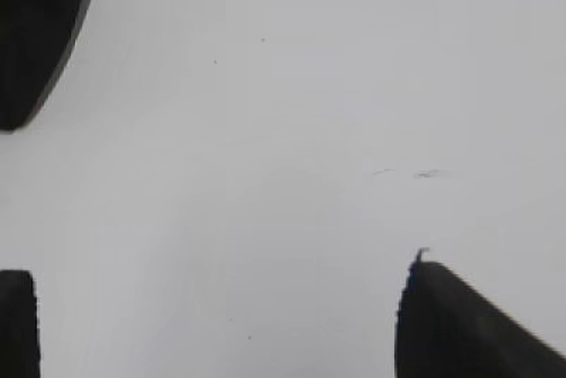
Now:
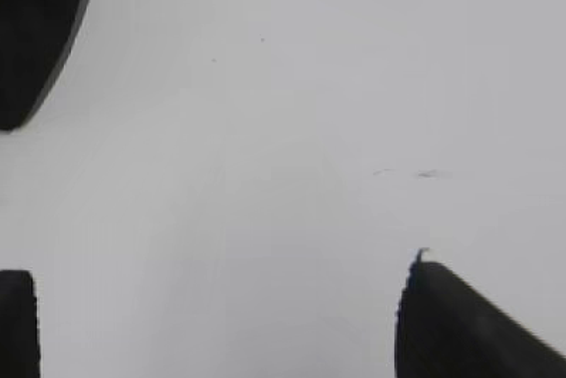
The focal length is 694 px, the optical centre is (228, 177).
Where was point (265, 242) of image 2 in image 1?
[266, 242]
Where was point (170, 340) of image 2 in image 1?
[171, 340]
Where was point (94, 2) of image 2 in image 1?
[95, 2]
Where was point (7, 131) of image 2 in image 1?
[8, 132]
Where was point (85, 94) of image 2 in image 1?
[86, 95]
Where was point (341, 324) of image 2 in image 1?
[341, 324]
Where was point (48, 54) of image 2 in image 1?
[50, 55]
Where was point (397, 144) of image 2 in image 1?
[397, 144]
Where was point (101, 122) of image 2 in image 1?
[102, 123]
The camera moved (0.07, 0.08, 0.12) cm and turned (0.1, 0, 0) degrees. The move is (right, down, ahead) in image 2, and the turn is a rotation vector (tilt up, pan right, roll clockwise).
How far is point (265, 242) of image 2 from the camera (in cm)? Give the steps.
In image 1: (266, 242)
Lens distortion: small
With the camera's turn undone = (266, 242) rotated by (-0.1, 0, 0) degrees = (266, 243)
Parallax in x = 266 − 265 = 1 px, too small to triangulate
Depth by eye ≈ 36.3 cm
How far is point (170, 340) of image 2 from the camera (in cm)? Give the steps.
In image 1: (171, 340)
Lens distortion: small
With the camera's turn undone = (171, 340) rotated by (-0.1, 0, 0) degrees = (171, 341)
Parallax in x = 171 − 170 = 1 px, too small to triangulate
Depth by eye ≈ 33.2 cm
